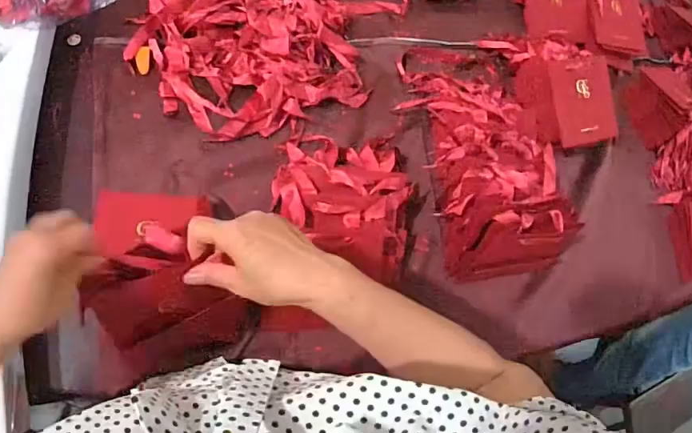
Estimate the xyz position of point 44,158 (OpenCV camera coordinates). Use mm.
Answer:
(-388, -58, 544)

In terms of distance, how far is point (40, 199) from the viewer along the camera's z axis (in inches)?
21.14

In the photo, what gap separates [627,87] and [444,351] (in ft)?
2.280

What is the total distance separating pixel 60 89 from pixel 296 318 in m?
0.437

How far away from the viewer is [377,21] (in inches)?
29.99

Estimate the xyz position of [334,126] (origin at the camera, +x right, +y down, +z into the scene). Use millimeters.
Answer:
(-16, -125, 678)

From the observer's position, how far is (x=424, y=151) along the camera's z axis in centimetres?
69.0

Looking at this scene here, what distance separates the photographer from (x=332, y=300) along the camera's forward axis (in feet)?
1.203

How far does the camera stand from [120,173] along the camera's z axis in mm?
575

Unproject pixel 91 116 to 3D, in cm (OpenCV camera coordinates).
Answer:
(-33.8, -12.0, 57.8)

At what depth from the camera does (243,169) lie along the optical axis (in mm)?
637

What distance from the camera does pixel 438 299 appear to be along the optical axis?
64.2 cm

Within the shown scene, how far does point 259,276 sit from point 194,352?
20.8 cm

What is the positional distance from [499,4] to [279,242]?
72.6cm

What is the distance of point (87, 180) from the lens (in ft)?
1.829

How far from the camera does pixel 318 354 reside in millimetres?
571

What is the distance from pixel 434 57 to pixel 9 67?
639 millimetres
